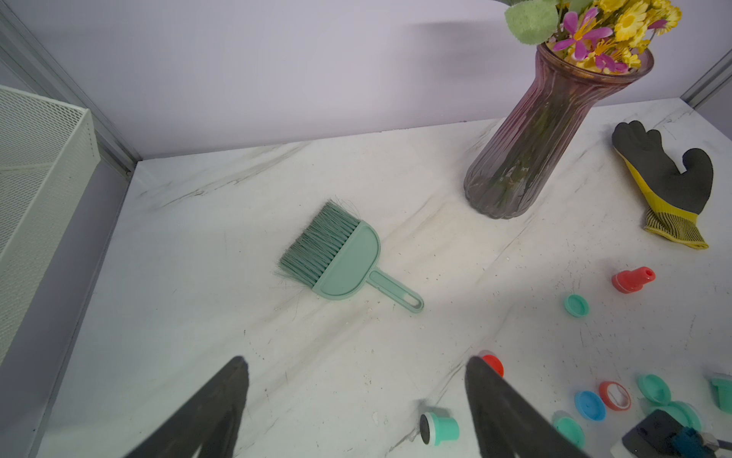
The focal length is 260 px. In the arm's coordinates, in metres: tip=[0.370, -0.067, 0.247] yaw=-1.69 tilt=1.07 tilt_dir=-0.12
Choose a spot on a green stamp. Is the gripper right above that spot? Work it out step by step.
Green stamp: at (439, 428)
Spot straight below the gripper: (360, 400)
Error right in the image ≈ 0.078 m
Error up in the image ≈ -0.023 m
Image right, in the arm's axes = (cos(yaw), sin(yaw)) = (cos(-1.69), sin(-1.69)) = (-0.119, -0.993)
Image up, in the arm's axes = (-sin(yaw), cos(yaw)) = (0.993, -0.119)
Move = error right × image right + error up × image up = 0.078 × (-0.119, -0.993) + (-0.023) × (0.993, -0.119) = (-0.032, -0.075) m
Target = tip + move = (0.370, -0.067) + (-0.032, -0.075) = (0.338, -0.142) m
Length of the move = √((-0.032)² + (-0.075)²) = 0.082 m
Lined up (within 0.02 m)? 0.082 ≥ 0.02, so no
